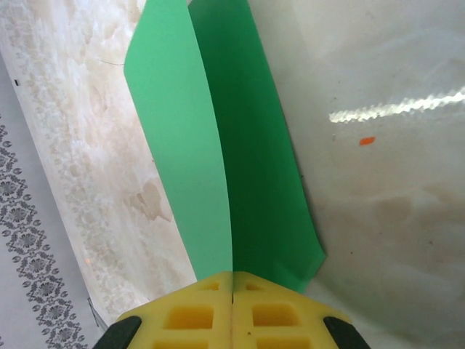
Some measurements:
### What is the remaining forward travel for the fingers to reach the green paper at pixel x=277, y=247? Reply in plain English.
13mm.

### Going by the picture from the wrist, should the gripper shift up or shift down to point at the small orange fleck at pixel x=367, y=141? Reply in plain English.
Move up in the image.

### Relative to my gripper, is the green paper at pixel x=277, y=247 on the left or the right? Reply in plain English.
It's right for the green paper at pixel x=277, y=247.

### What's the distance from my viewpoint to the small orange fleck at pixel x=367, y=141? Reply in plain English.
Looks like 71mm.

